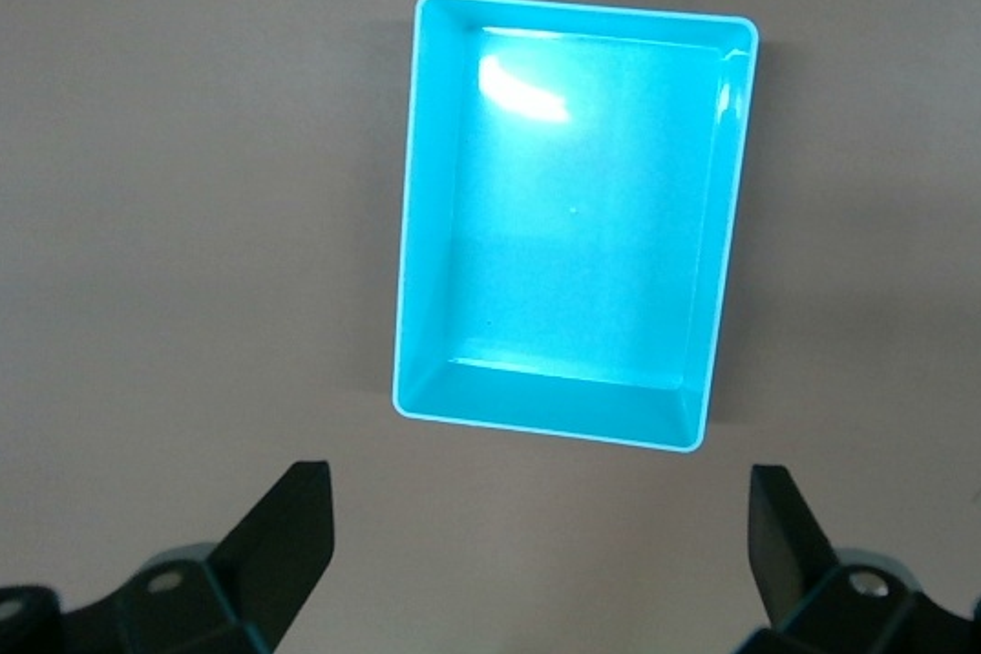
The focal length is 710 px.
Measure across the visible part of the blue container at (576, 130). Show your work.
Actual size ≈ 24.7 cm
Opposite edges: (406, 196), (729, 236)
Size in pixels = √((729 − 406)² + (236 − 196)²) = 325 px
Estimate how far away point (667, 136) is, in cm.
60.5
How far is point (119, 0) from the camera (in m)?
0.621
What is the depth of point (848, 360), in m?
0.626
